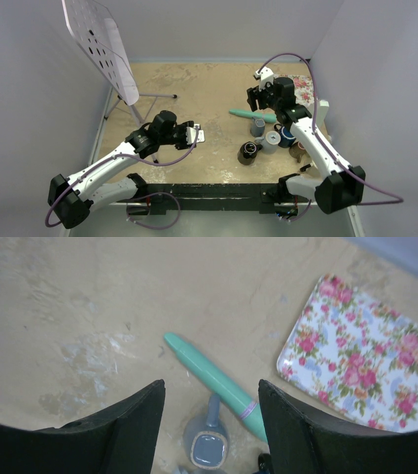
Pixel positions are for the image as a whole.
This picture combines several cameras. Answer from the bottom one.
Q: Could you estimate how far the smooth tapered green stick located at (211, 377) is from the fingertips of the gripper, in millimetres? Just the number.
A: 170
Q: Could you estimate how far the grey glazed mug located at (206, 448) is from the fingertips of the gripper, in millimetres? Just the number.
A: 128
